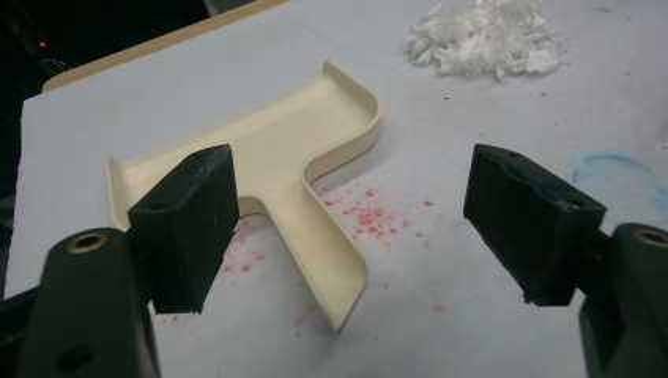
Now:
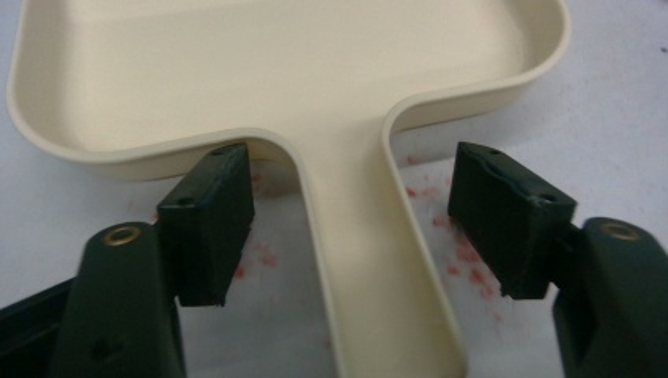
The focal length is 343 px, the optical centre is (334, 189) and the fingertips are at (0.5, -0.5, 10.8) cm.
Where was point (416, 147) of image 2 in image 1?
[327, 182]
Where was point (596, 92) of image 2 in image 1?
[416, 127]
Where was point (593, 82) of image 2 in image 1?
[413, 123]
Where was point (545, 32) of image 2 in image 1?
[374, 108]
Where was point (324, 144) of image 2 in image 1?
[278, 197]
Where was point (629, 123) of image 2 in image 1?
[437, 136]
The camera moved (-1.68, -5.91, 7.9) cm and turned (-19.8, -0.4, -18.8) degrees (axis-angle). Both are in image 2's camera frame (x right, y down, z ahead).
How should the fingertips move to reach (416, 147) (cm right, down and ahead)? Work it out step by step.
Match in image 1: (327, 182)
Lens distortion: small
Without the rotation = (327, 182) rotated by (19.8, 0.4, 18.8) degrees = (352, 58)
Disparity in y = 58 - 147 = -89 px
Pixels from centre = 58 - 189 = -131 px
Depth = (focal length * move down - pixels from centre * move ahead) / disparity = (343 * (-5.91) - (-131) * 7.9) / (-89) = (-2027.13 - (-1034.9)) / (-89) = -992.23 / (-89) = 11.1 cm
Right of the camera = (x - centre x) * depth / focal length = (416 - 334) * 11.1 / 343 = 2.7 cm
Down from the camera = (y - centre y) * depth / focal length = (147 - 189) * 11.1 / 343 = -1.4 cm
Offset = (right, down, depth) - fingertips = (2.7, -1.4, 11.1) - (0.5, -0.5, 10.8) = (2.2, -0.9, 0.3) cm
Between the fingers? maybe
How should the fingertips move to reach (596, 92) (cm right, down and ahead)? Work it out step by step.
Match in image 1: (416, 127)
Lens distortion: small
Without the rotation = (416, 127) rotated by (19.8, 0.4, 18.8) degrees = (467, 29)
Disparity in x = 467 - 596 = -129 px
Pixels from centre = 467 - 334 = 133 px
Depth = (focal length * move right - pixels from centre * move ahead) / disparity = (343 * (-1.68) - 133 * 7.9) / (-129) = (-576.24 - 1050.7) / (-129) = -1626.94 / (-129) = 12.6 cm
Right of the camera = (x - centre x) * depth / focal length = (596 - 334) * 12.6 / 343 = 9.6 cm
Down from the camera = (y - centre y) * depth / focal length = (92 - 189) * 12.6 / 343 = -3.6 cm
Offset = (right, down, depth) - fingertips = (9.6, -3.6, 12.6) - (0.5, -0.5, 10.8) = (9.1, -3.1, 1.8) cm
Between the fingers? no
